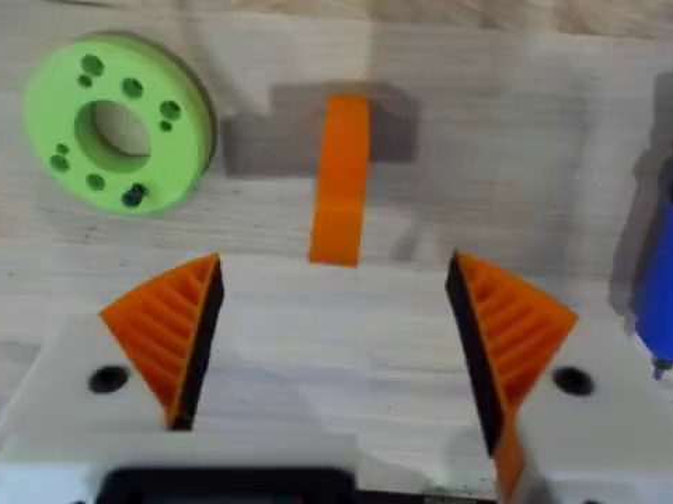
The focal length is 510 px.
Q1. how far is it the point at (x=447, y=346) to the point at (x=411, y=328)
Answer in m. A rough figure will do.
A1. Just about 0.03 m.

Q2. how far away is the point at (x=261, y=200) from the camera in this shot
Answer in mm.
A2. Close to 289 mm.

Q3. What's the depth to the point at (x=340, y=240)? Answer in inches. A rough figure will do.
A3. It's roughly 8 in from the lens.

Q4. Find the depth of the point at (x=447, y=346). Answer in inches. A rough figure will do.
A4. It's about 14 in away.

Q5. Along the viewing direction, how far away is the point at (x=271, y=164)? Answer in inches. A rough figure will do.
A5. The camera is 11 in from the point at (x=271, y=164).

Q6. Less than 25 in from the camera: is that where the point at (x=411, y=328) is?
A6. Yes.

